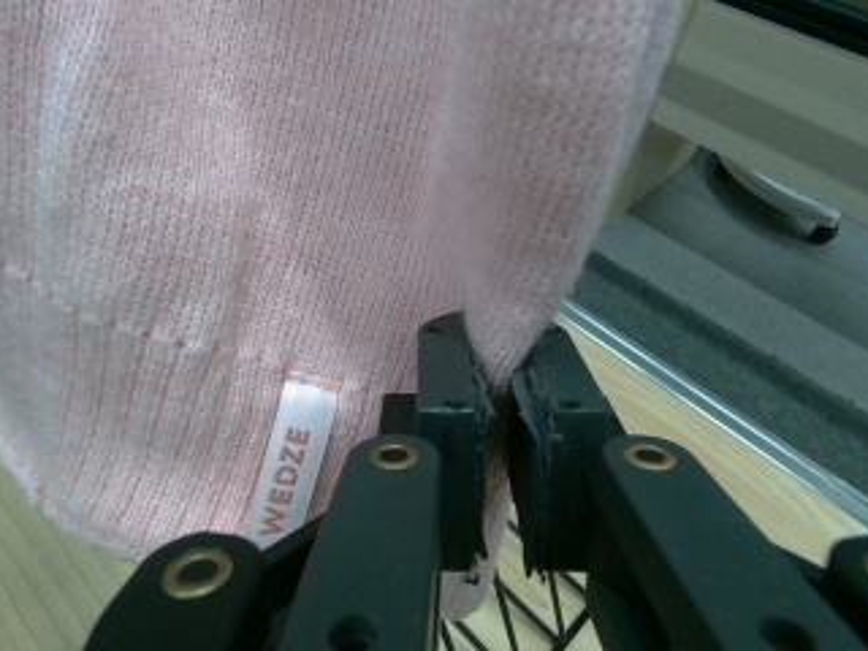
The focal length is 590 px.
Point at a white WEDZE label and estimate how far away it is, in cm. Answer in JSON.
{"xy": [302, 429], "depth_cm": 14.0}
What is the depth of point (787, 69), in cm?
107.2
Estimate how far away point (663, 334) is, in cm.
129.4
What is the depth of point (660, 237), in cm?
152.7
